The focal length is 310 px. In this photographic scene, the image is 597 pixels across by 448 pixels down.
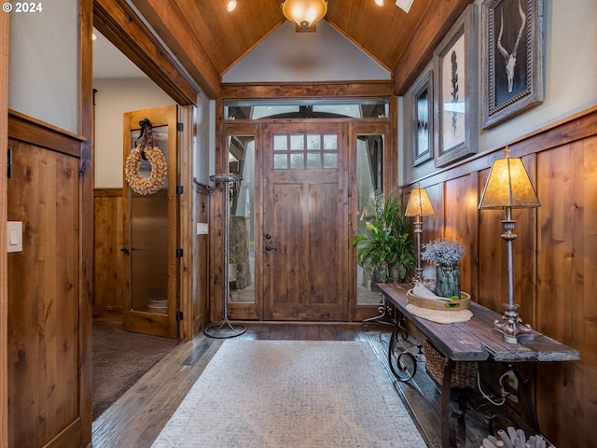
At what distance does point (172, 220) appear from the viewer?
334 cm

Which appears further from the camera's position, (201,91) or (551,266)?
(201,91)

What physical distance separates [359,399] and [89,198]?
7.03 feet

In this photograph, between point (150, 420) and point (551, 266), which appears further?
point (150, 420)

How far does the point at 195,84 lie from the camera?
11.0 feet

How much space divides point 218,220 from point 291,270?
3.65 ft

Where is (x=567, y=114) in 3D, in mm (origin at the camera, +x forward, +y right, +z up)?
(1418, 1249, 509)

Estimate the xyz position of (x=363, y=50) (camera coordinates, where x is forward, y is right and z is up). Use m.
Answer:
(3.81, 0.81, 2.16)

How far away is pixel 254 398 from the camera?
7.00 feet

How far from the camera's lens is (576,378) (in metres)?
1.37

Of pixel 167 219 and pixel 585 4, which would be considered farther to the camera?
pixel 167 219

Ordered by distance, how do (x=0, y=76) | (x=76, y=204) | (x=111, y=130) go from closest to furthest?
(x=0, y=76) → (x=76, y=204) → (x=111, y=130)

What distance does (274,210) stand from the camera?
12.7 feet

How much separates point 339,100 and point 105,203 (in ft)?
10.9

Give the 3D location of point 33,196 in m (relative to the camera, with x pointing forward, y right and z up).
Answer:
(1.40, -1.22, 0.13)

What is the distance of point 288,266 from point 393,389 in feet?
6.39

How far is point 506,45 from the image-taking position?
1809 millimetres

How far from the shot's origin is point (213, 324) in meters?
3.78

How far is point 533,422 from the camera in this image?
142 centimetres

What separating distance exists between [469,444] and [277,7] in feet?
14.1

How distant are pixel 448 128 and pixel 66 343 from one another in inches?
118

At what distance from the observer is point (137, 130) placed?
358 cm

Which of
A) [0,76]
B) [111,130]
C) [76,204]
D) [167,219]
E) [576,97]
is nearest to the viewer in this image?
[0,76]
